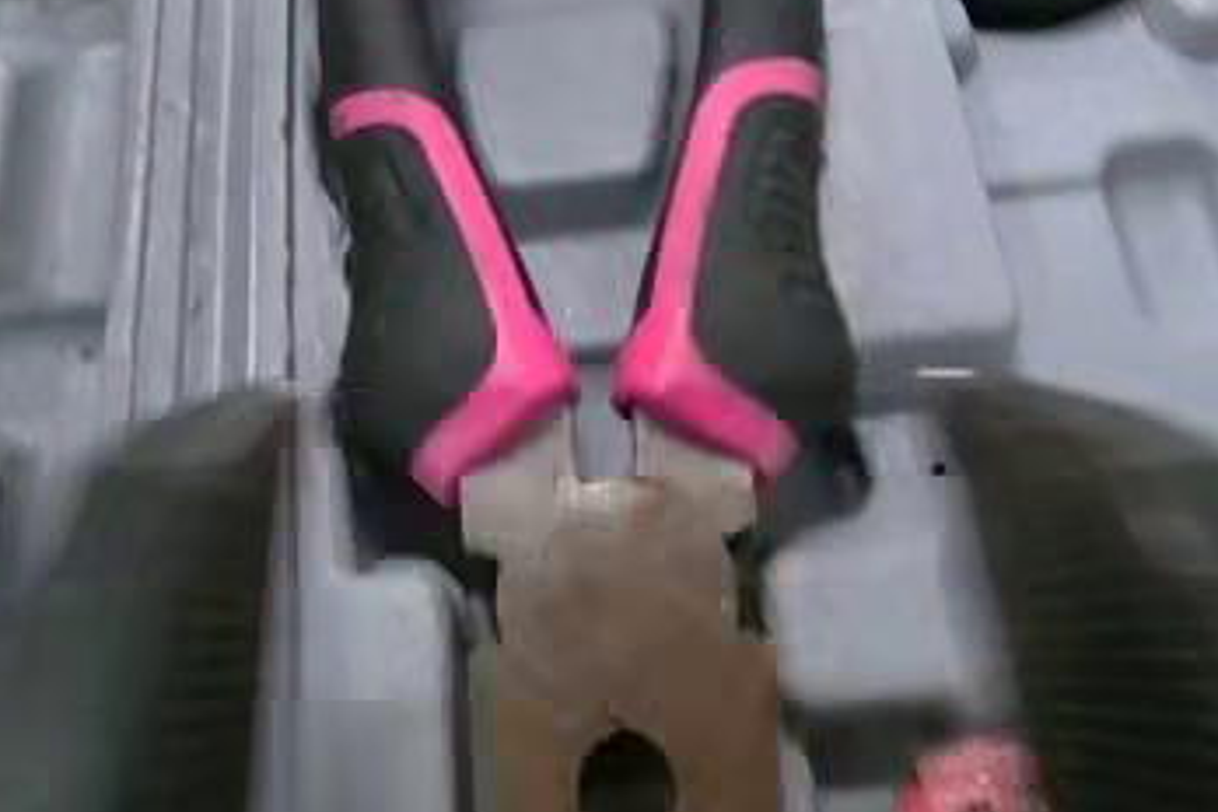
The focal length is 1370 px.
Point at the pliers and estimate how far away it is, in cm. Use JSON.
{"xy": [624, 691], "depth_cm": 12.0}
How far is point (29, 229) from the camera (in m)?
0.161
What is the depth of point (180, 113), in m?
0.157
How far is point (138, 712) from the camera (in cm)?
6.9
